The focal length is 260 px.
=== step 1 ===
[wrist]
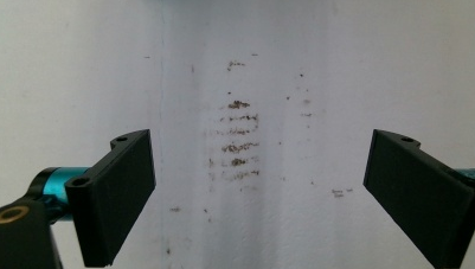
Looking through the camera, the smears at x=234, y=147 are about 20.4cm away.
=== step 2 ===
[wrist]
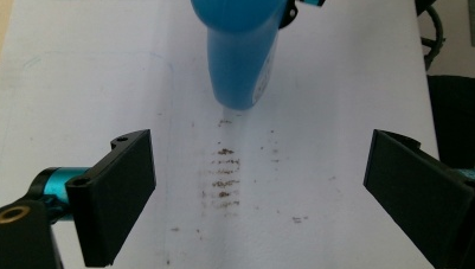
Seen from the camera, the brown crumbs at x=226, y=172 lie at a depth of 27.6cm.
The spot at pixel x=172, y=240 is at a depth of 25.9cm.
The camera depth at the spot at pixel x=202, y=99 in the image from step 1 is 20.8cm.
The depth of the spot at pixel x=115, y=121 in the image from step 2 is 28.5cm.
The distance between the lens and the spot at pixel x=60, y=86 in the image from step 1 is 21.1cm.
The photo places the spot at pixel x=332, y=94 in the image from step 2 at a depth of 29.9cm.
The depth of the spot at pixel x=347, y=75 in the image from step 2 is 30.4cm.
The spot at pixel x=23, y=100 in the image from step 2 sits 28.8cm from the camera.
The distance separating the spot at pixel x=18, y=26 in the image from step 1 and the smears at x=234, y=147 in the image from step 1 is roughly 20.9cm.
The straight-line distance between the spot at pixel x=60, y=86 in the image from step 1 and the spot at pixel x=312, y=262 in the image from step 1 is 24.6cm.
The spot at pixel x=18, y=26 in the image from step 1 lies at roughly 21.7cm from the camera.
